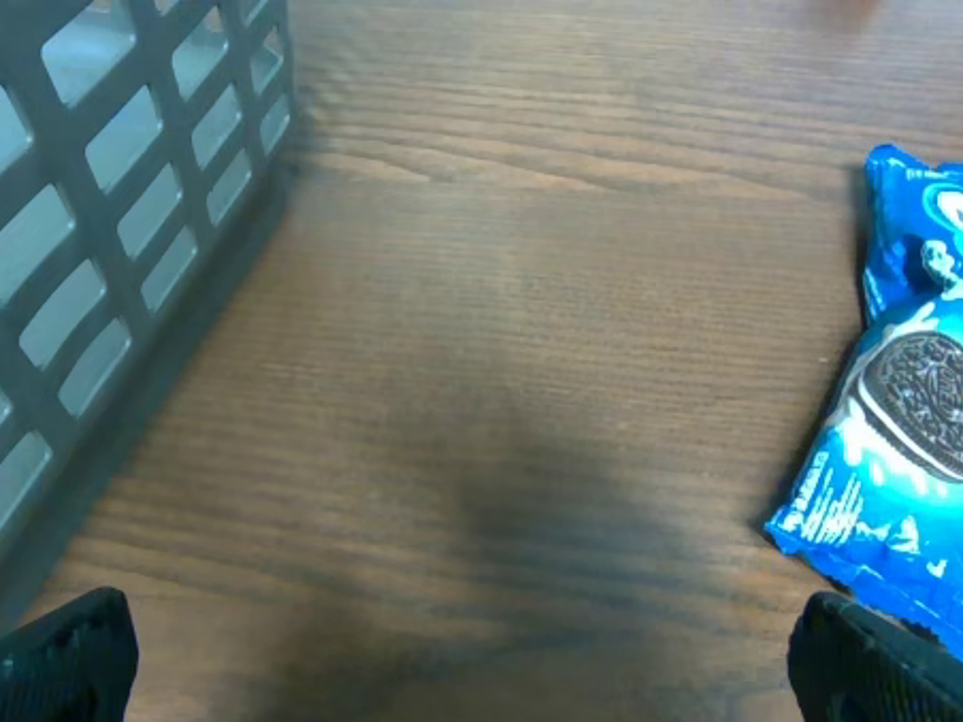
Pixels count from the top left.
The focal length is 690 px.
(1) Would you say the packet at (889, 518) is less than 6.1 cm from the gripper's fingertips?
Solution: no
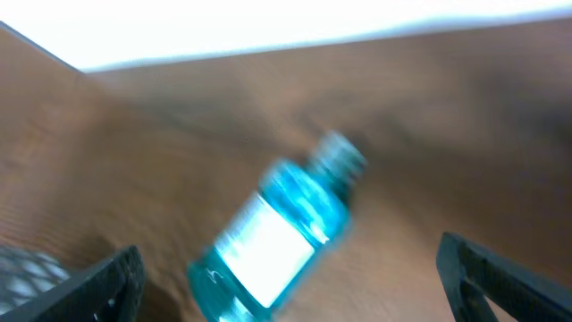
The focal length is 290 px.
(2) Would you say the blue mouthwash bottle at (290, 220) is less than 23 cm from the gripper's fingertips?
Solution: yes
